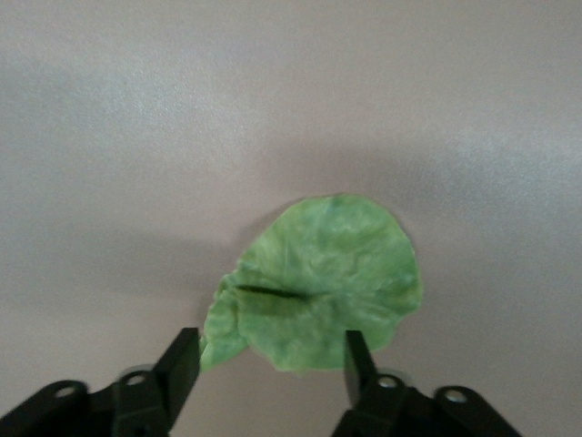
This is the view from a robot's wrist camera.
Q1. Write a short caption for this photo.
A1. Green leaf-like piece near a black gripper

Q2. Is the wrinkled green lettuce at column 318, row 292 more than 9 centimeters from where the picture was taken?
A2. Yep.

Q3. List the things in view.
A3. A crinkled green leaf-like item, a plain greyish surface and two black gripper fingers are in view.

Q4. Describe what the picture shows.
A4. A wrinkled green leaf-like object lies on a smooth greyish surface, with the two black fingers of a gripper reaching in from the bottom.

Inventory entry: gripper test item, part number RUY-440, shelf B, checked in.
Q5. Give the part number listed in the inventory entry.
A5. RUY-440

